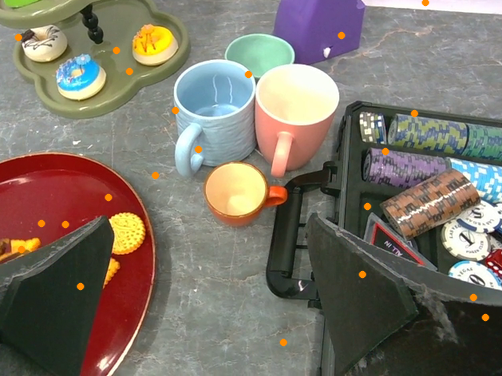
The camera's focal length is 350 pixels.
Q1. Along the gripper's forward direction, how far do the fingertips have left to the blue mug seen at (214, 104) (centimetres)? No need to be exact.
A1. 28 centimetres

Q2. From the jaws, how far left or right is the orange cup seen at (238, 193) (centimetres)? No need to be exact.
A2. right by 3 centimetres

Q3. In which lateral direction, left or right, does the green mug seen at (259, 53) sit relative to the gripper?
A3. right

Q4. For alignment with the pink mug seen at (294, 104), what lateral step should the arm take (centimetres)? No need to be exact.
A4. right by 9 centimetres

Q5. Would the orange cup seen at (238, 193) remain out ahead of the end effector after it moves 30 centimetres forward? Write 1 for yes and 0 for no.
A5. 0

